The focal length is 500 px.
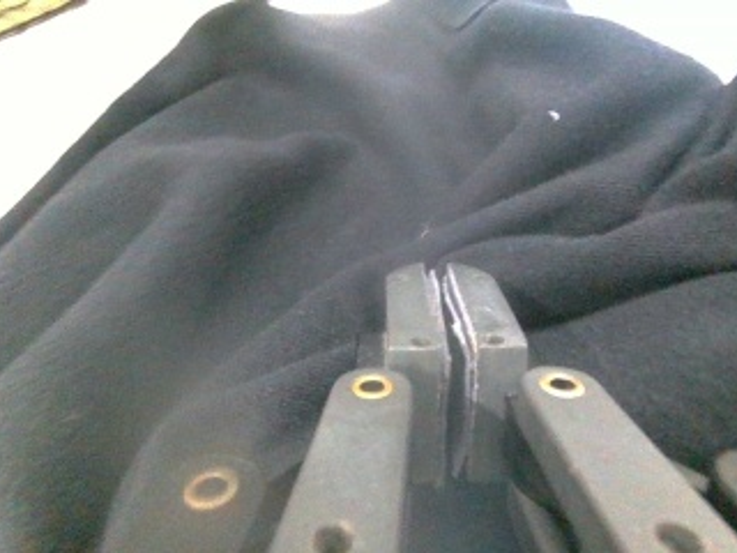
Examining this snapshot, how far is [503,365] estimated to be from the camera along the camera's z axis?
75 millimetres

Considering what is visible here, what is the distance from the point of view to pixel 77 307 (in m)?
0.122

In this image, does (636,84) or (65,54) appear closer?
(636,84)

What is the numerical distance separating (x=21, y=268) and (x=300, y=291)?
2.94 inches

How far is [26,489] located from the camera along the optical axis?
9.3 centimetres

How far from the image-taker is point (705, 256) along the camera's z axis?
0.313ft

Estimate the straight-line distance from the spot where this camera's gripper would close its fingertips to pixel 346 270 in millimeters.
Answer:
23

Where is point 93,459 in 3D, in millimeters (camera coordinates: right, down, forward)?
(-52, 35, 97)

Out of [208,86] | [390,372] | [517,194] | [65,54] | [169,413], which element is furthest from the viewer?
[65,54]

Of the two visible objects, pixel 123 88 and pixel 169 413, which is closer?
pixel 169 413

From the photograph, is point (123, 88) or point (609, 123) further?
point (123, 88)

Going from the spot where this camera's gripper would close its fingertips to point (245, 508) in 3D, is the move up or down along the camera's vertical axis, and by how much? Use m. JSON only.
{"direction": "down", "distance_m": 0.018}

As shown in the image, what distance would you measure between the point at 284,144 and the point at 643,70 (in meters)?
0.110

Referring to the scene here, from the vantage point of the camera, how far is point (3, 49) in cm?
22.8

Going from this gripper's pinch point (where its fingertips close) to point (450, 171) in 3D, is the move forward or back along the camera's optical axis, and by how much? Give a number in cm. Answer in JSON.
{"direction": "forward", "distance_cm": 4.1}

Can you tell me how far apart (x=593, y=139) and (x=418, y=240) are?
0.056 m

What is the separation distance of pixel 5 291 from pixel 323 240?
82 millimetres

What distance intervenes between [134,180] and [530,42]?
13.7cm

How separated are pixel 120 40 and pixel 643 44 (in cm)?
20.4

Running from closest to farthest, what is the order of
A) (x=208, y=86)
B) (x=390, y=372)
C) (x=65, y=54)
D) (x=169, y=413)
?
(x=390, y=372) < (x=169, y=413) < (x=208, y=86) < (x=65, y=54)

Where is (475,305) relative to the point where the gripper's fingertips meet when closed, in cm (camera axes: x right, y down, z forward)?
(0.5, -0.1, -2.4)

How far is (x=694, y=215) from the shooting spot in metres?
0.101

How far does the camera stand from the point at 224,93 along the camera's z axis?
179mm

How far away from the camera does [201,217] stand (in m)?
0.133

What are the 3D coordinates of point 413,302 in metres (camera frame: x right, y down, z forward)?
(0.008, 0.005, 0.092)

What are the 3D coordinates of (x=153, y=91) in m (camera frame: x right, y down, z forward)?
(-0.076, -0.066, 0.181)

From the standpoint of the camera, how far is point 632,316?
93mm
